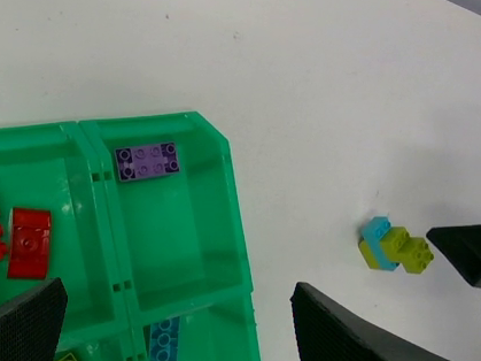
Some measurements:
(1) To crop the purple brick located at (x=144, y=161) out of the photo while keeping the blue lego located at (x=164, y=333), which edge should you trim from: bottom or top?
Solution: Top
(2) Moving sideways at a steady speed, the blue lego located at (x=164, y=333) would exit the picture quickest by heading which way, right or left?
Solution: Left
